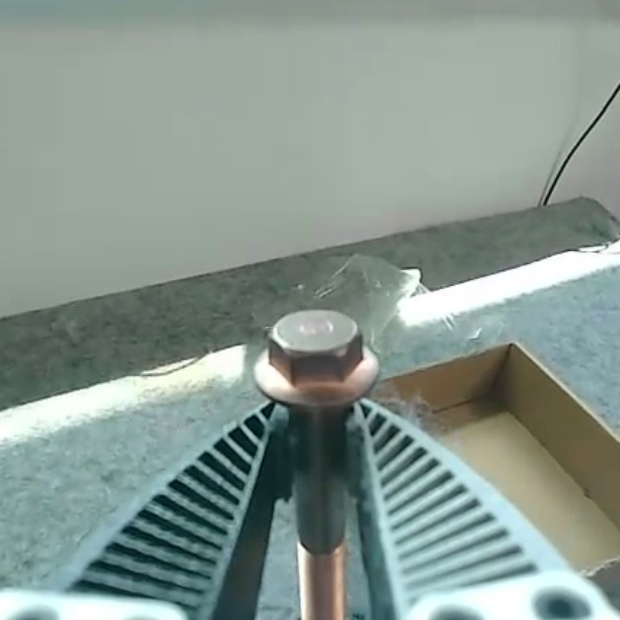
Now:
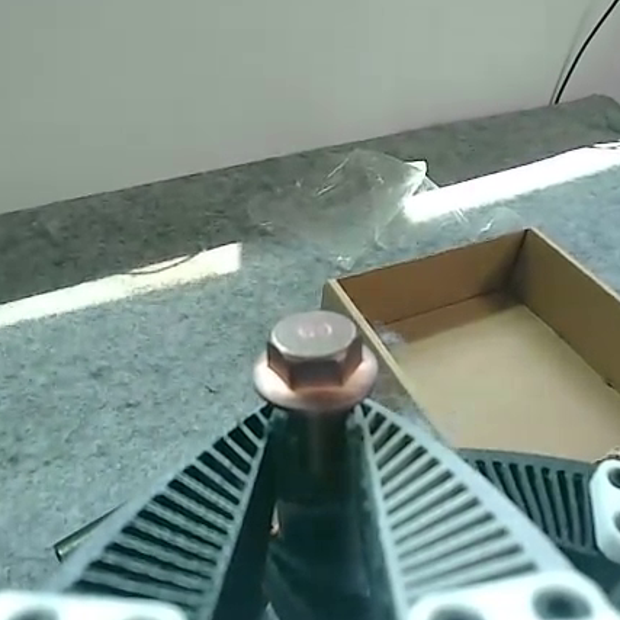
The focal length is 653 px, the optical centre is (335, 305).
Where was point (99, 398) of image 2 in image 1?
[109, 502]
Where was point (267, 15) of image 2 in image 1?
[277, 137]
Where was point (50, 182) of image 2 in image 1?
[70, 284]
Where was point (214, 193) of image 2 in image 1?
[221, 294]
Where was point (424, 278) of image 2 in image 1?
[415, 388]
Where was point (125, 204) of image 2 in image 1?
[139, 304]
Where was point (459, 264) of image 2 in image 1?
[448, 376]
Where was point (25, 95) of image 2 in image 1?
[53, 209]
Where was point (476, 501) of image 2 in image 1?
on the gripper
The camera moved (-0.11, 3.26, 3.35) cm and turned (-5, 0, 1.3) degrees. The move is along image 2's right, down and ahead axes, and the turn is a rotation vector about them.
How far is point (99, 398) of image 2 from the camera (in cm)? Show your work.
In image 1: (109, 502)
Lens distortion: small
Without the rotation = (109, 502) rotated by (5, 0, -1.3) degrees = (118, 446)
Shift in y = 446 - 398 = 48 px
Pixels from centre = 446 - 305 = 141 px
Depth = (focal length × move down - pixels from centre × move ahead) / shift = (653 × 3.26 - 141 × 3.35) / 48 = (2128.78 - 472.35) / 48 = 1656.43 / 48 = 34.5 cm
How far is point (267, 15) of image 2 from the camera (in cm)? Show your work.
In image 1: (277, 137)
Lens distortion: small
Without the rotation = (277, 137) rotated by (5, 0, -1.3) degrees = (271, 76)
Shift in y = 76 - 15 = 61 px
Pixels from centre = 76 - 305 = -229 px
Depth = (focal length × move down - pixels from centre × move ahead) / shift = (653 × 3.26 - (-229) × 3.35) / 61 = (2128.78 - (-767.15)) / 61 = 2895.93 / 61 = 47.5 cm
